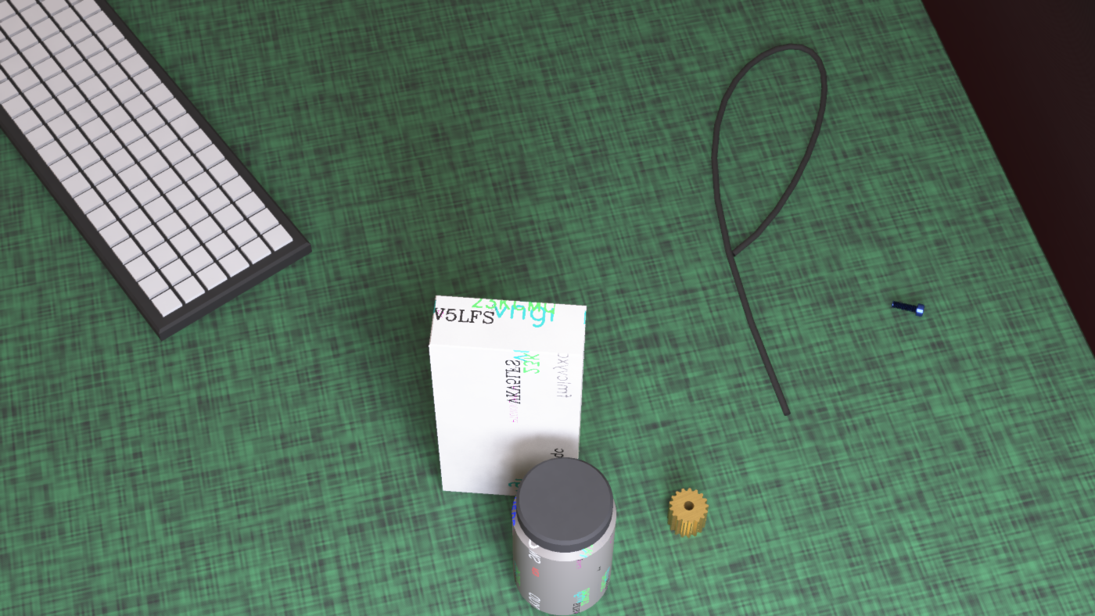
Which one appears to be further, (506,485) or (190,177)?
(190,177)

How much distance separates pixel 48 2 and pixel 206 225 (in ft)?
0.88

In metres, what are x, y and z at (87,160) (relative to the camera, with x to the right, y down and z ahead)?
(-0.351, -0.113, 1.316)

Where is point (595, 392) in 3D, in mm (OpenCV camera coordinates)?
(34, 60, 1230)

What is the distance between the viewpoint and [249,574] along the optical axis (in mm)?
1153

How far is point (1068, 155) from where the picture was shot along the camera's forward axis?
4.700ft

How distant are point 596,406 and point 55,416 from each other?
15.02 inches

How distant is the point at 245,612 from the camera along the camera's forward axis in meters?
1.14

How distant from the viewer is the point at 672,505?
1158 millimetres

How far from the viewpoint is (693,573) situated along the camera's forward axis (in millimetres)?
1156

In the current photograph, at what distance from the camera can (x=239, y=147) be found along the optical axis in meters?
1.35

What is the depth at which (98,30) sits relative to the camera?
4.551ft

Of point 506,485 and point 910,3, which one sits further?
point 910,3

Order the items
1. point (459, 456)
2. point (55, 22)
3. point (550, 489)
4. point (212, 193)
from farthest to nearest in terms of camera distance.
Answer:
point (55, 22), point (212, 193), point (459, 456), point (550, 489)

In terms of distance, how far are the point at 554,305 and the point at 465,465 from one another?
0.545 feet

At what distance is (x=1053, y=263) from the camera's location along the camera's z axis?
150.3 centimetres

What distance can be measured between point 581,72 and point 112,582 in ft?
1.79
